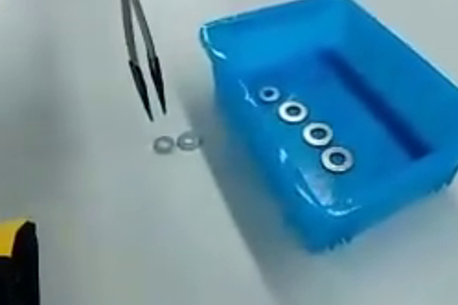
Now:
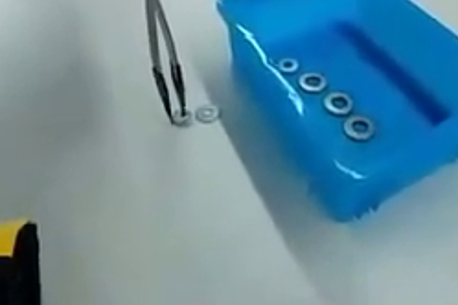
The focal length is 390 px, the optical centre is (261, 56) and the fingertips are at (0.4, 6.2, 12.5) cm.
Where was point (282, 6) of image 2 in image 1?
[266, 34]
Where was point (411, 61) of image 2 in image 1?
[392, 92]
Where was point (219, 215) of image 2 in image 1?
[197, 243]
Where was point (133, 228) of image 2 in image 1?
[114, 251]
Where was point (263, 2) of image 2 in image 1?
[248, 30]
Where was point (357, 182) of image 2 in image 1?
[332, 216]
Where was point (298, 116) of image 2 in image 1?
[277, 147]
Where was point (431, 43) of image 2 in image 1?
[412, 76]
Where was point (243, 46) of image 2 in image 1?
[226, 76]
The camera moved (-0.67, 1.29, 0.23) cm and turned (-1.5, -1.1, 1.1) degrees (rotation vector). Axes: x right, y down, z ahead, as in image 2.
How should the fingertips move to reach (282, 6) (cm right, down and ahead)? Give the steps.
In image 1: (266, 34)
Lens distortion: small
With the camera's turn undone = (266, 34) rotated by (1.5, 1.1, -1.1) degrees = (273, 24)
Parallax in y = 24 - 6 = 18 px
Pixels from centre = 24 - 56 = -32 px
Depth = (focal length * move down - pixels from centre * move ahead) / parallax = (390 * 1.29 - (-32) * 0.23) / 18 = (503.1 - (-7.36)) / 18 = 510.46 / 18 = 28.4 cm
Right of the camera = (x - centre x) * depth / focal length = (282 - 261) * 28.4 / 390 = 1.5 cm
Down from the camera = (y - centre y) * depth / focal length = (6 - 56) * 28.4 / 390 = -3.6 cm
Offset = (right, down, depth) - fingertips = (1.5, -3.6, 28.4) - (0.4, 6.2, 12.5) = (1.1, -9.8, 15.9) cm
Would closing now pinch that exact spot? no
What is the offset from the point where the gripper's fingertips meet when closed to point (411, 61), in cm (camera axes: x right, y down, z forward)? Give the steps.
In image 1: (392, 92)
Lens distortion: too large to triangulate
Estimated depth: about 26.3 cm
Right of the camera: about 10.6 cm
Down from the camera: about 0.4 cm
Offset = (right, down, depth) - fingertips = (10.6, 0.4, 26.3) - (0.4, 6.2, 12.5) = (10.2, -5.8, 13.8) cm
Would closing now pinch that exact spot? no
